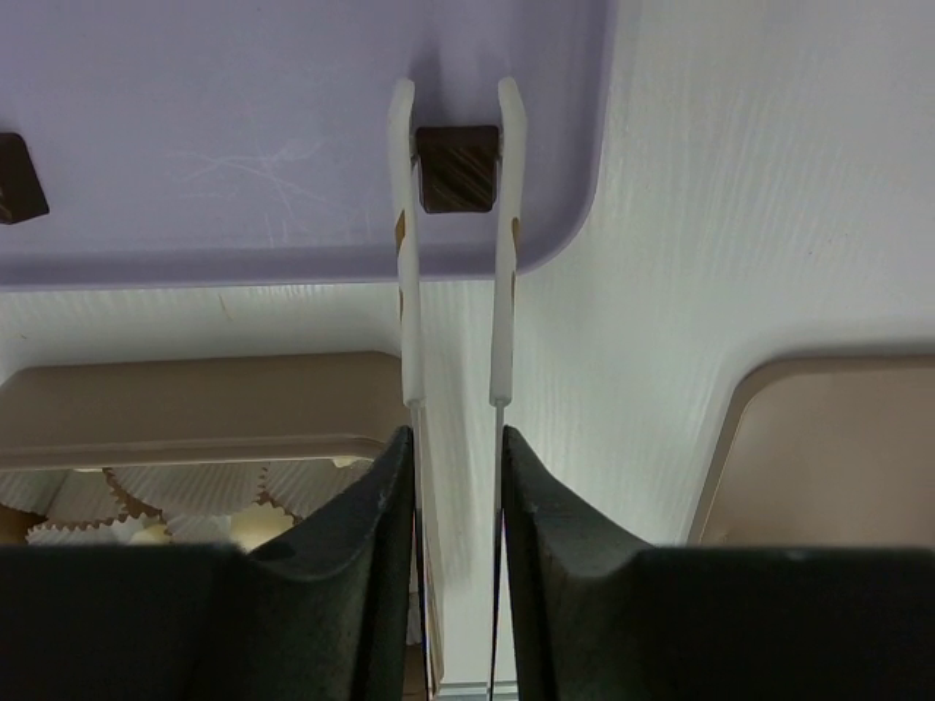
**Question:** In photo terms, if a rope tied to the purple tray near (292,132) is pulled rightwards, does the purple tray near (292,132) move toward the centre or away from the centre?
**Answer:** toward the centre

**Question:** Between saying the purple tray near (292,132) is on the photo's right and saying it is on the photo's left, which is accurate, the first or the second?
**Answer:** the second

